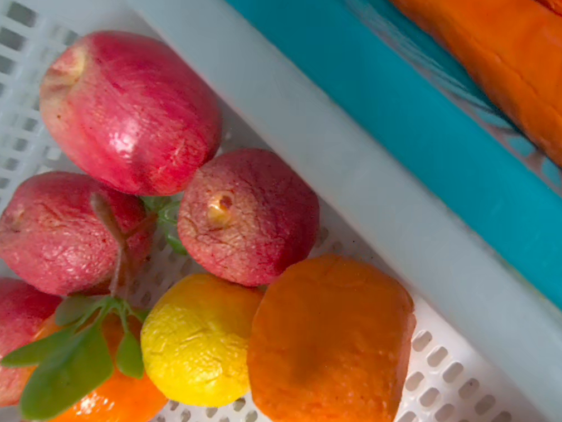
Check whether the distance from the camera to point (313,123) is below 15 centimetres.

yes

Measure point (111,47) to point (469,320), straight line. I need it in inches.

approximately 6.2 inches

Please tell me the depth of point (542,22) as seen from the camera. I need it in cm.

approximately 11.1 centimetres

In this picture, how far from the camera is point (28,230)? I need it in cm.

approximately 19.2 centimetres

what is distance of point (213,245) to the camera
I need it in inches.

approximately 5.9 inches

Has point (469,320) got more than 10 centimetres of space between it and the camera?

no

